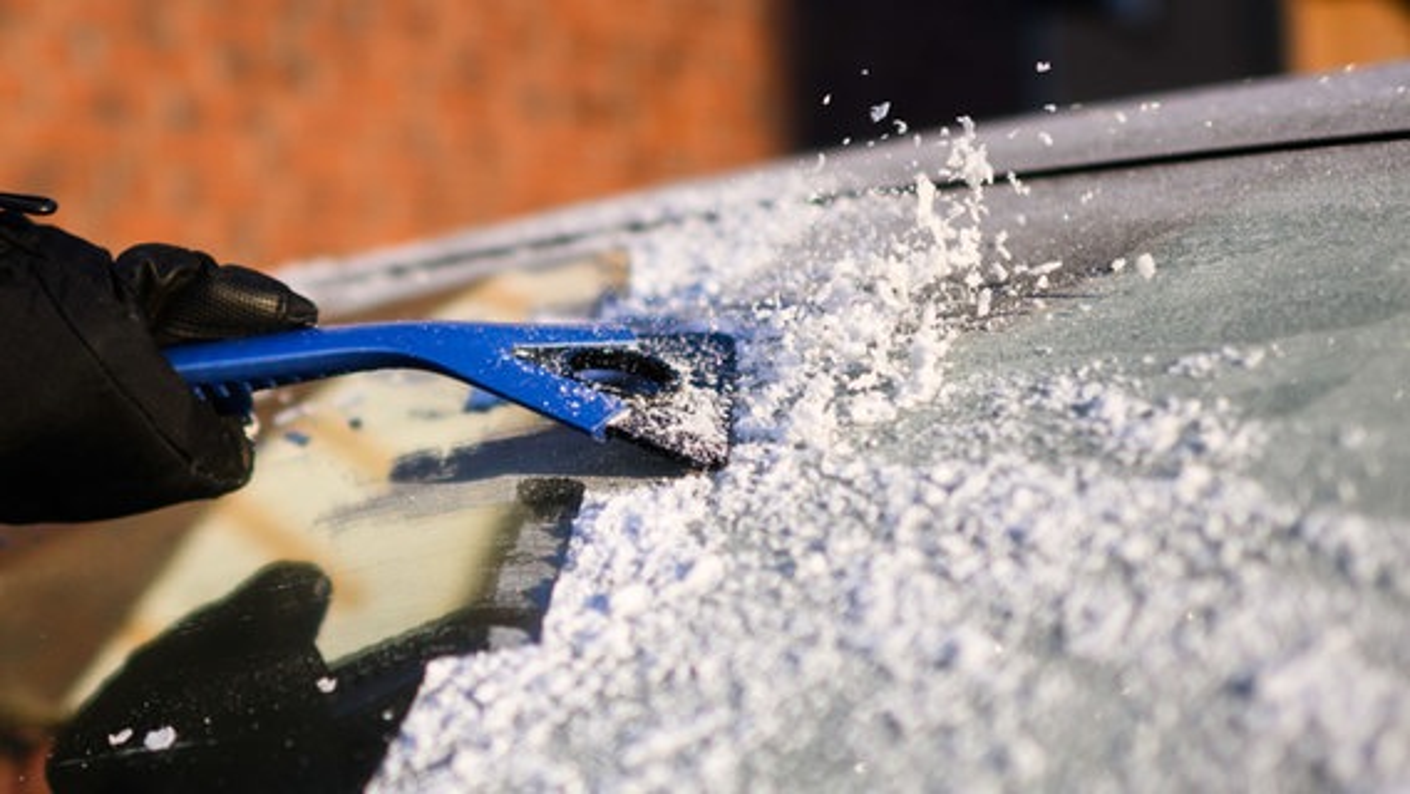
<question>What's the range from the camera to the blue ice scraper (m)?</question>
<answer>0.856</answer>
